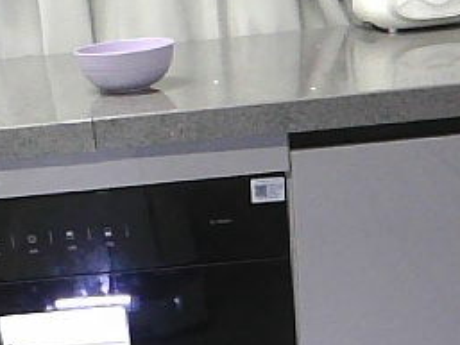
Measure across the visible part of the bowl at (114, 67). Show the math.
True size ≈ 11.8 cm
Endpoints: (81, 70), (172, 62)
Size in the image = √((172 - 81)² + (70 - 62)²) = 91 px
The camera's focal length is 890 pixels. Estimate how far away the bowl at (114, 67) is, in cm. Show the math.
Distance from the camera = focal length × true size / size in the image = 890 × 11.8 / 91 = 115.4 cm
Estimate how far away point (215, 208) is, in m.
1.084
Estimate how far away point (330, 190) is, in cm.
107.0
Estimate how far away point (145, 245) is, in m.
1.101
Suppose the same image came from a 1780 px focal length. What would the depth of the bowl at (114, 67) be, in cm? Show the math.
Distance from the camera = focal length × true size / size in the image = 1780 × 11.8 / 91 = 230.8 cm
